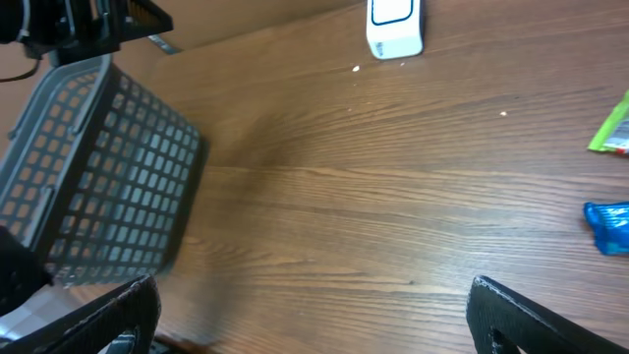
The blue snack packet at (605, 215): nearer than 0.8 m to the end effector's fingertips? Answer: Yes
